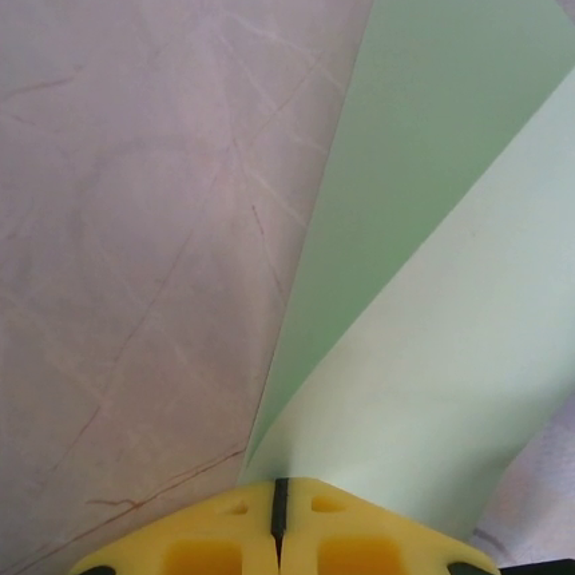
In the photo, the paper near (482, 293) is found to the right of the gripper.
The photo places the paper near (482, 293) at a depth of 4 in.
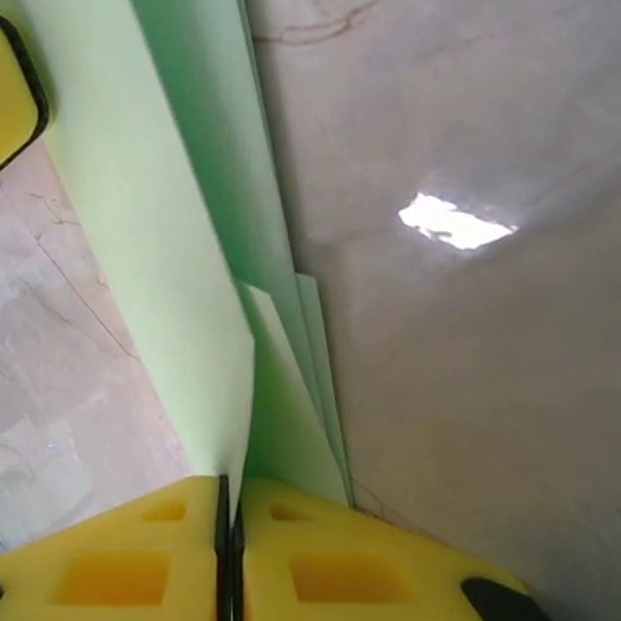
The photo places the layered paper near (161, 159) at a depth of 3 in.
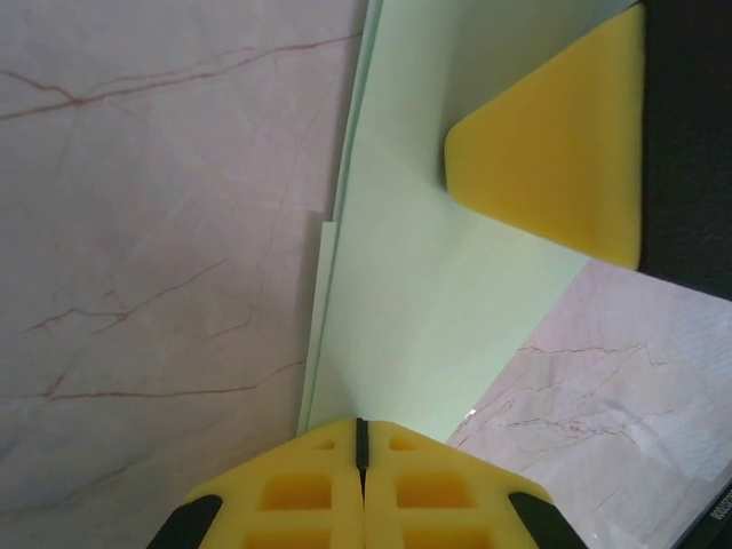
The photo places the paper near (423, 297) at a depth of 4 in.
